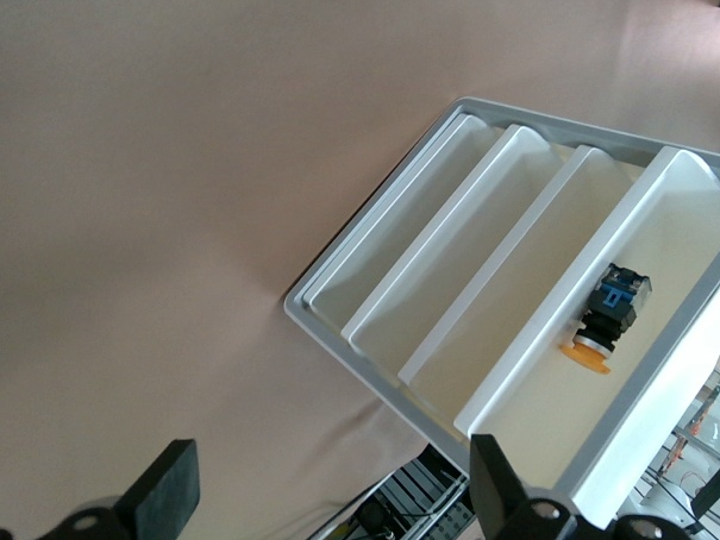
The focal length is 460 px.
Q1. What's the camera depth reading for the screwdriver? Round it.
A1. There isn't a screwdriver in this view.

Q2. Find an orange-capped button and give the pixel.
A2. <606, 321>

